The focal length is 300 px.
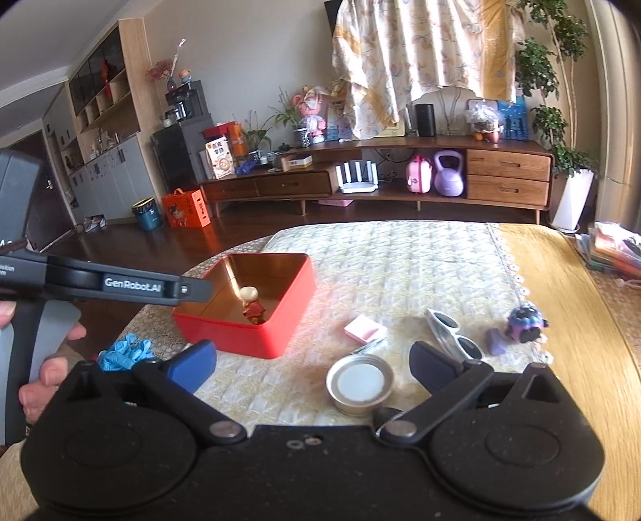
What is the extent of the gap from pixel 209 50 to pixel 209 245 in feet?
5.452

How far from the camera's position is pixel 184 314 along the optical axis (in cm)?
41.1

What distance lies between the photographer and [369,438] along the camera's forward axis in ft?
0.177

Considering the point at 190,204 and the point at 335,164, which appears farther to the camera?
the point at 190,204

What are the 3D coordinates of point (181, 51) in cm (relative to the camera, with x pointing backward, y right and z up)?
(-192.2, -118.9, 198.5)

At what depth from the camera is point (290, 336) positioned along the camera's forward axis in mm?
418

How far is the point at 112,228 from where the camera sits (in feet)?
10.581

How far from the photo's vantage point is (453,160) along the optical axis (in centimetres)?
145.3

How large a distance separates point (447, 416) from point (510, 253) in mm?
553

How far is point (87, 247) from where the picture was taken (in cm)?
287.3

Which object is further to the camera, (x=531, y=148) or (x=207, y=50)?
(x=207, y=50)

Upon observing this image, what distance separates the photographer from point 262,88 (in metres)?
1.908

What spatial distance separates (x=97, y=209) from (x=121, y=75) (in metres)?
2.069

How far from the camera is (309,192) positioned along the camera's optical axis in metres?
1.903

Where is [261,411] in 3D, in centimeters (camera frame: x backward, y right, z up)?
(-32.3, -6.3, -16.3)

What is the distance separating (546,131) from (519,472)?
1904 millimetres

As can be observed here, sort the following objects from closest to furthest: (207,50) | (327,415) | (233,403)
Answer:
1. (327,415)
2. (233,403)
3. (207,50)

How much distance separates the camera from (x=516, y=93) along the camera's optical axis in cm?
116.8

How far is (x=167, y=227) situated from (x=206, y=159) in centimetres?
80.4

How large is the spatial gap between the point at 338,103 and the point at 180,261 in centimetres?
149.9

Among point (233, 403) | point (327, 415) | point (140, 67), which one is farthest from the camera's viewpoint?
point (140, 67)

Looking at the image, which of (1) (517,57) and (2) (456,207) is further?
(2) (456,207)

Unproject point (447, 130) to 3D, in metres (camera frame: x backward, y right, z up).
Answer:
(-1.596, 0.839, 0.899)
